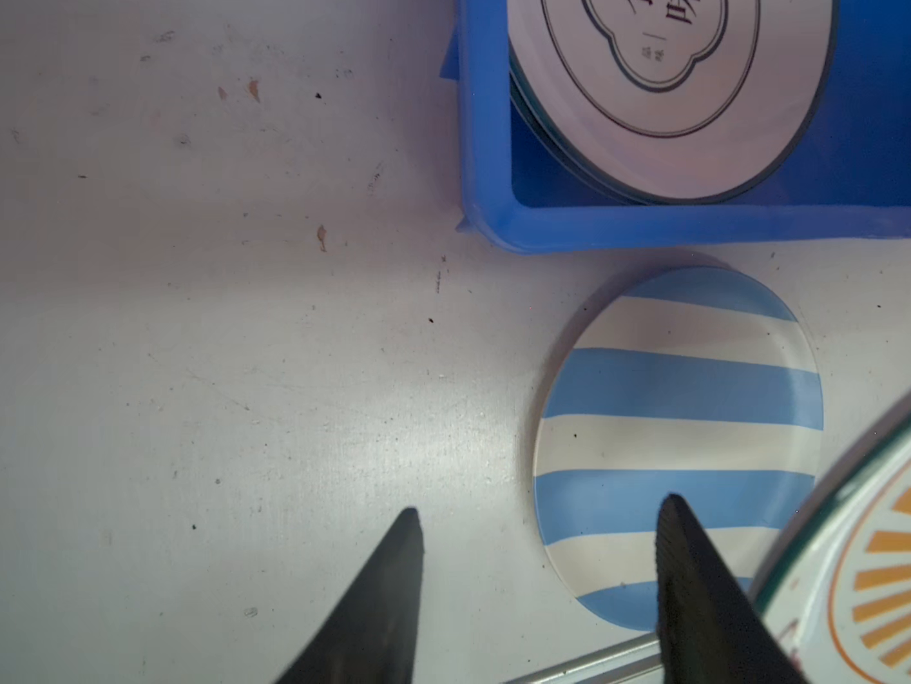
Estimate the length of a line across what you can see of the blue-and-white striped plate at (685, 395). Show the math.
Physical span ≈ 20.2 cm
Edge pixels: (574, 595), (774, 294)
Span in pixels = √((774 − 574)² + (595 − 294)²) = 361 px
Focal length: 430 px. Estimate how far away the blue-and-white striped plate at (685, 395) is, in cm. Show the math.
Distance from the camera = focal length × physical span ÷ span in pixels = 430 × 20.2 ÷ 361 = 24.1 cm
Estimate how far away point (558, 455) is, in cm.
23.0
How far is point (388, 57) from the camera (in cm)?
20.0
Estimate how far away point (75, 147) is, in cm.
16.8
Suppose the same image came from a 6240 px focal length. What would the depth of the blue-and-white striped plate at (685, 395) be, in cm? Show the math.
Distance from the camera = focal length × physical span ÷ span in pixels = 6240 × 20.2 ÷ 361 = 349.2 cm
